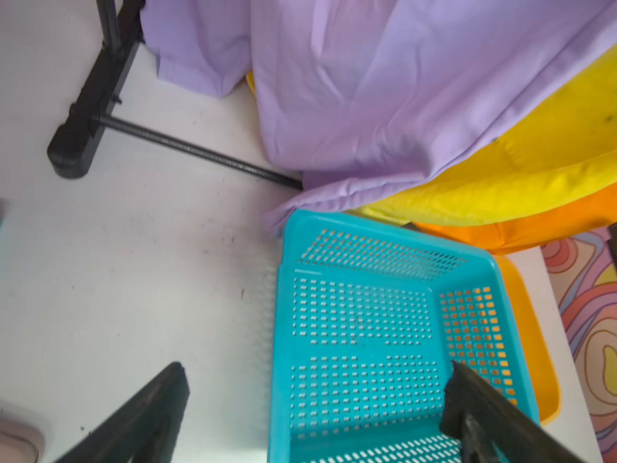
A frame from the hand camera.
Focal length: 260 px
Input: Please tell me the depth of the spot at pixel 531,46 as seen from the camera.
A: 181 mm
B: 120 mm
Output: B: 120 mm
Input: Which is the more distant of the spot at pixel 563,259 and the spot at pixel 601,111?
A: the spot at pixel 563,259
B: the spot at pixel 601,111
Output: A: the spot at pixel 563,259
Input: At what distance from the camera does the spot at pixel 210,345 appear?
A: 433 mm
B: 126 mm
C: 287 mm
D: 190 mm
Output: C: 287 mm
Input: Which of the spot at pixel 483,257 and the spot at pixel 193,362 is at the front, depth-wise?
A: the spot at pixel 483,257
B: the spot at pixel 193,362
Output: B: the spot at pixel 193,362
Input: Please determine how far apart the spot at pixel 601,111 and the spot at pixel 563,259 are.
A: 7011 mm
B: 3250 mm
C: 699 mm
D: 1507 mm
Output: C: 699 mm
Input: Please report the distance between the lens and the spot at pixel 601,290.
A: 288 mm
B: 630 mm
C: 1378 mm
Output: B: 630 mm
